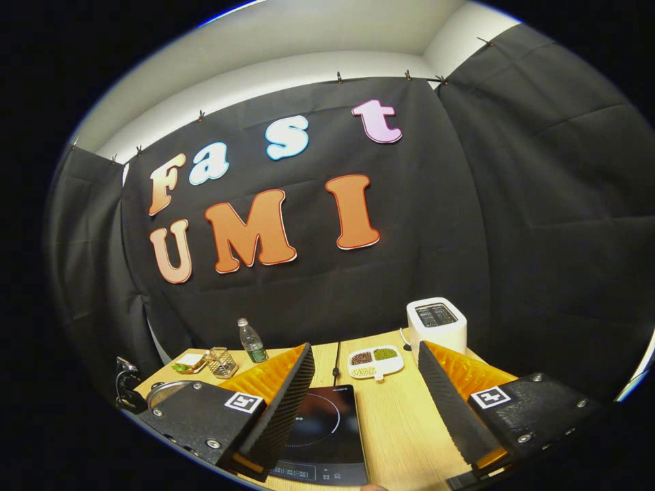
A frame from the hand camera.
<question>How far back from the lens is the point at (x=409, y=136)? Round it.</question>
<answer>81 centimetres</answer>
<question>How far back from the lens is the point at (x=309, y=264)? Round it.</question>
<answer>84 centimetres</answer>
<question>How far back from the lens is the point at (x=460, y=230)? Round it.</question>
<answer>77 centimetres</answer>
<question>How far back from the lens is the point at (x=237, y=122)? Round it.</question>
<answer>89 centimetres</answer>
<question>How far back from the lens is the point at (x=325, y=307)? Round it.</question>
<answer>83 centimetres</answer>
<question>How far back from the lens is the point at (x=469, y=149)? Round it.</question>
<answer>75 centimetres</answer>
